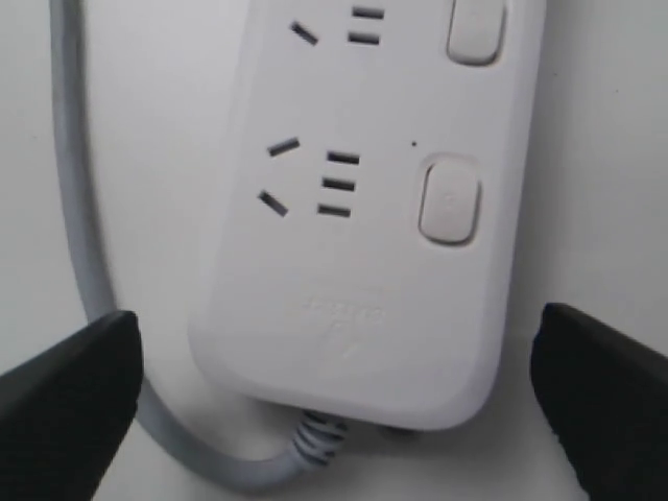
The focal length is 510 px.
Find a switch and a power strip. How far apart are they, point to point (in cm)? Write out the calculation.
Switch: at (476, 33), depth: about 11.6 cm
Power strip: at (353, 294), depth: about 11.0 cm
Difference across the image: about 6.4 cm
Depth difference = 11.6 - 11.0 = 0.6 cm
Total distance = sqrt(difference across the image^2 + depth difference^2) = sqrt(6.4^2 + 0.6^2) = 6.4 cm
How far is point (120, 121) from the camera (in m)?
0.158
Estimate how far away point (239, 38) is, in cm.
15.8
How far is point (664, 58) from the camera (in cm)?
14.6
